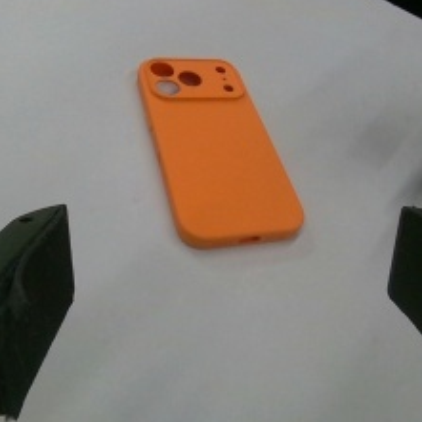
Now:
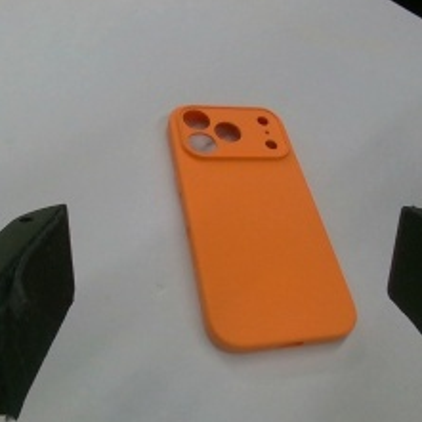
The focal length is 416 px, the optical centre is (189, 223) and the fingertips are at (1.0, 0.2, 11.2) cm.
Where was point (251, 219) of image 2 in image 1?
[212, 145]
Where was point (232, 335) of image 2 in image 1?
[199, 230]
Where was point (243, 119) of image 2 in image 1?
[203, 68]
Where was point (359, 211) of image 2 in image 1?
[307, 141]
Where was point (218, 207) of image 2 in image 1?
[184, 136]
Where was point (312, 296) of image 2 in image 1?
[266, 201]
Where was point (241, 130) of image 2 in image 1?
[201, 77]
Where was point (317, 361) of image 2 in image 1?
[275, 254]
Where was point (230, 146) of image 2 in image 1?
[192, 89]
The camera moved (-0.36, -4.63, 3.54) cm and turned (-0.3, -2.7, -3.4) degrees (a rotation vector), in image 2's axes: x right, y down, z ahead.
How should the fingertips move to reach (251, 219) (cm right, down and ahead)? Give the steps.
In image 1: (212, 145)
Lens distortion: small
Without the rotation = (212, 145) rotated by (0.3, 2.7, 3.4) degrees = (236, 145)
Shift in y = 145 - 219 = -74 px
Pixels from centre = 145 - 223 = -78 px
Depth = (focal length * move down - pixels from centre * move ahead) / shift = (416 * (-4.63) - (-78) * 3.54) / (-74) = (-1926.08 - (-276.12)) / (-74) = -1649.96 / (-74) = 22.3 cm
Right of the camera = (x - centre x) * depth / focal length = (251 - 189) * 22.3 / 416 = 3.3 cm
Down from the camera = (y - centre y) * depth / focal length = (219 - 223) * 22.3 / 416 = -0.2 cm
Offset = (right, down, depth) - fingertips = (3.3, -0.2, 22.3) - (1.0, 0.2, 11.2) = (2.3, -0.4, 11.1) cm
Would closing now pinch that exact spot? no
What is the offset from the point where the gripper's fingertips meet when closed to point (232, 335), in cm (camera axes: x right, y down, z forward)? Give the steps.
In image 1: (199, 230)
Lens distortion: small
Without the rotation = (199, 230) rotated by (0.3, 2.7, 3.4) degrees = (218, 229)
Shift in y = 229 - 335 = -106 px
Pixels from centre = 229 - 223 = 6 px
Depth = (focal length * move down - pixels from centre * move ahead) / shift = (416 * (-4.63) - 6 * 3.54) / (-106) = (-1926.08 - 21.24) / (-106) = -1947.32 / (-106) = 18.4 cm
Right of the camera = (x - centre x) * depth / focal length = (232 - 189) * 18.4 / 416 = 1.9 cm
Down from the camera = (y - centre y) * depth / focal length = (335 - 223) * 18.4 / 416 = 5.0 cm
Offset = (right, down, depth) - fingertips = (1.9, 5.0, 18.4) - (1.0, 0.2, 11.2) = (0.9, 4.8, 7.2) cm
Would closing now pinch that exact spot? no
